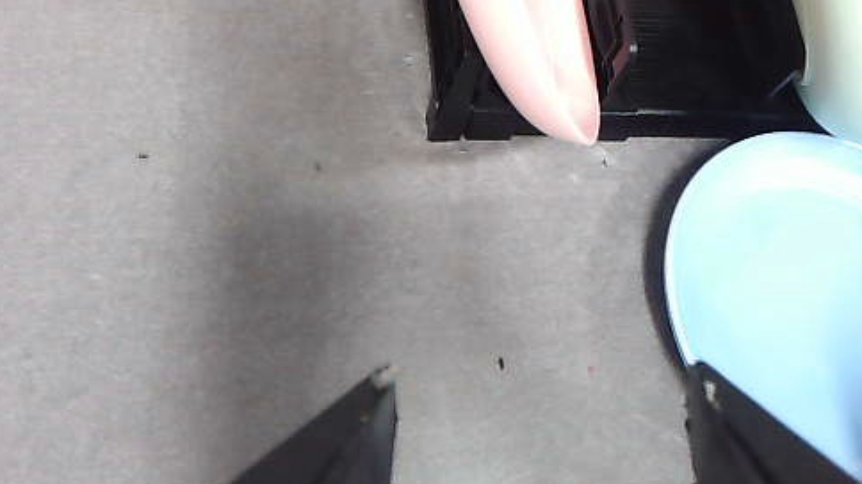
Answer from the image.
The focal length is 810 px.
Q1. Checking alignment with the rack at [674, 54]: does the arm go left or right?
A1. Right, as far as I can tell.

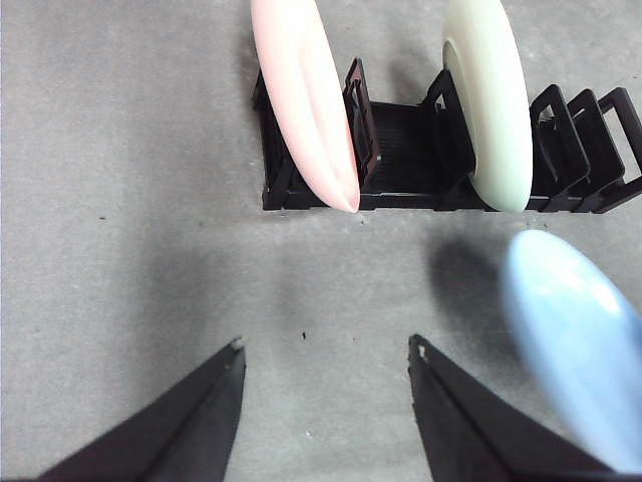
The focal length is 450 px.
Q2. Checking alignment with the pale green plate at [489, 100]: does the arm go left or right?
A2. Right, as far as I can tell.

